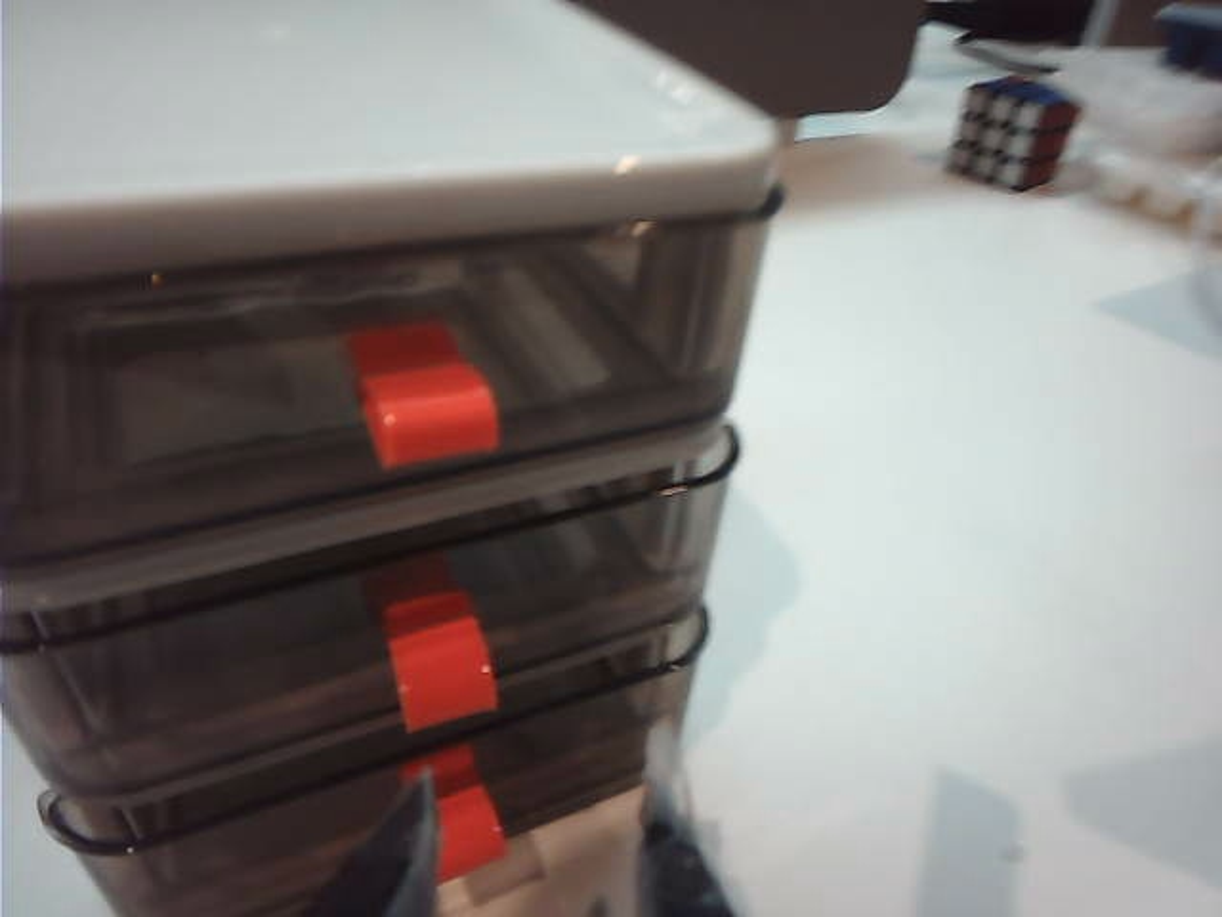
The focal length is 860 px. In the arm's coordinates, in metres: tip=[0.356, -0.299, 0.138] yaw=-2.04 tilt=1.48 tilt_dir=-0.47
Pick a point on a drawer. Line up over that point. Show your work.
Drawer: pixel (440, 625)
Going straight down, the gripper lands: below the image
Error right in the image ≈ -0.023 m
Error up in the image ≈ 0.054 m
Image right, in the arm's axes = (cos(yaw), sin(yaw)) = (cos(-2.04), sin(-2.04)) = (-0.452, -0.892)
Image up, in the arm's axes = (-sin(yaw), cos(yaw)) = (0.892, -0.452)
Move = error right × image right + error up × image up = -0.023 × (-0.452, -0.892) + 0.054 × (0.892, -0.452) = (0.059, -0.004) m
Goal = tip + move = (0.356, -0.299) + (0.059, -0.004) = (0.415, -0.303) m
Length of the move = √(0.059² + (-0.004)²) = 0.059 m
Lined up before the move (within 0.02 m)? 0.059 ≥ 0.02, so no
